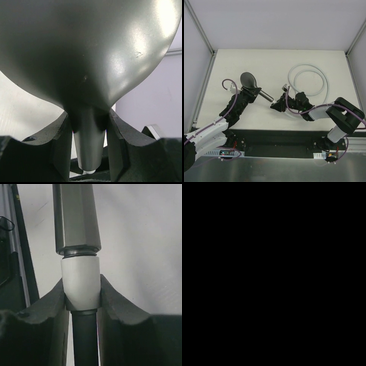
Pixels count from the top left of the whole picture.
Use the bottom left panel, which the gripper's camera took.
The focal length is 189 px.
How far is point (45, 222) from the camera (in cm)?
37.7
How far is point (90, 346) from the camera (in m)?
0.102
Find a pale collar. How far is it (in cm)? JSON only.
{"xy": [81, 278], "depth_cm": 10.4}
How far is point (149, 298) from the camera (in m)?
0.206
